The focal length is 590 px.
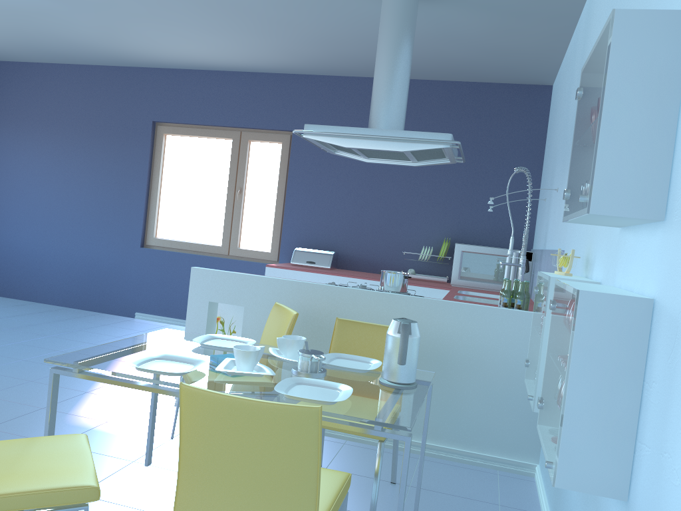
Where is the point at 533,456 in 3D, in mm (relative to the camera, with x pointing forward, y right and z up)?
(2900, 947, -989)

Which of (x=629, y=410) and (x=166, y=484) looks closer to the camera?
(x=629, y=410)

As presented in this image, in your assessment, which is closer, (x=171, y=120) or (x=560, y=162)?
(x=560, y=162)

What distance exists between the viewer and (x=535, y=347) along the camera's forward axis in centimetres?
209

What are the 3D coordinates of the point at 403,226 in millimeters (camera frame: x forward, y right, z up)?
(5249, 559, 257)

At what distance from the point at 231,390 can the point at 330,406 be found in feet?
0.98

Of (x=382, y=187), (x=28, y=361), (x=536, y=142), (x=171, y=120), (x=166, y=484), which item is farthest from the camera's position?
(x=171, y=120)

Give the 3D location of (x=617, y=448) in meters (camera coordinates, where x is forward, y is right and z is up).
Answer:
(1.30, 0.61, -0.43)

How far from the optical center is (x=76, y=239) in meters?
6.08

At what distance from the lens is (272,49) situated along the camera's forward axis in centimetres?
479

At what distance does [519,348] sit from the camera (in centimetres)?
291

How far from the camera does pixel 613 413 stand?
1.30 metres

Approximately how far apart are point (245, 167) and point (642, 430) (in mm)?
4826

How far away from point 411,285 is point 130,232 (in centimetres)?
300

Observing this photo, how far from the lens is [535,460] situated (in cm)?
290

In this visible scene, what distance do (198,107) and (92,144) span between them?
122 cm

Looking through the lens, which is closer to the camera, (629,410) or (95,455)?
(629,410)

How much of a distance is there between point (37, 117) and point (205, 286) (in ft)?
13.4

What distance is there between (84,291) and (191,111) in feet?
7.05

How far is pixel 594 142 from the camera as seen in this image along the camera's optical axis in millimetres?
1317

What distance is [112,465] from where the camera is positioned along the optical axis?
2.50 meters

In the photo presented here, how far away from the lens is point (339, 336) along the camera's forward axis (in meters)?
2.66

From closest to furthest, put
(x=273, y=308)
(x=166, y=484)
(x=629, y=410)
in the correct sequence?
(x=629, y=410) → (x=166, y=484) → (x=273, y=308)
